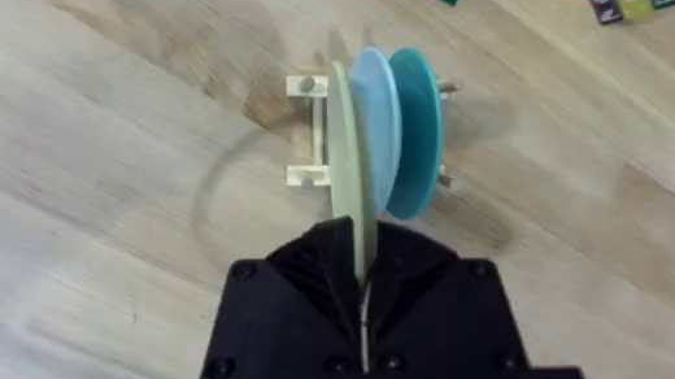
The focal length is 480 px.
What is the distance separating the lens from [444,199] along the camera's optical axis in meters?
0.398

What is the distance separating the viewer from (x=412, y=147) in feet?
0.925

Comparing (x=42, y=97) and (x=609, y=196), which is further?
(x=609, y=196)

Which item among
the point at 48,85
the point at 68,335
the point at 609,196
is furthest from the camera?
the point at 609,196

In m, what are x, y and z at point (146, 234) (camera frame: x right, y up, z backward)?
(-0.147, -0.035, -0.373)

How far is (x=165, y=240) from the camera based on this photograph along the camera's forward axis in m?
0.375

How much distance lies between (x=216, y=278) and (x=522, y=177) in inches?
10.65

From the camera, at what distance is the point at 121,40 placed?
0.351 meters

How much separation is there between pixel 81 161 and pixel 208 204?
0.314ft

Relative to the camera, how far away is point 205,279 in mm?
384

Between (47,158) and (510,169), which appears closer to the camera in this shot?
(47,158)

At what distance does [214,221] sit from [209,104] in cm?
9.0

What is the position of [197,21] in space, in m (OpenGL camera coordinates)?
(-0.102, 0.124, -0.356)

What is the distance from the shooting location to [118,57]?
35.3cm

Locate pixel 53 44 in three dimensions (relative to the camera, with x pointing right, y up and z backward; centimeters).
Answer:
(-20.0, 10.3, -34.7)

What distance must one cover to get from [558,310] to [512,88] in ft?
0.682

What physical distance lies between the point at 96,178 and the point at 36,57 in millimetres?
93

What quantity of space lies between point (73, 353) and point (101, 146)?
0.544 ft

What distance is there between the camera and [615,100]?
40.5 centimetres

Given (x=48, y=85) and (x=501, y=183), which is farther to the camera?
(x=501, y=183)

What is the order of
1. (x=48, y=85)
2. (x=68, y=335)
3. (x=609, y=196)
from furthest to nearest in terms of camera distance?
(x=609, y=196), (x=68, y=335), (x=48, y=85)

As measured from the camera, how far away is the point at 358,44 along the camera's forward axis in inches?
14.64

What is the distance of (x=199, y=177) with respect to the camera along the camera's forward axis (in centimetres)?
37.1
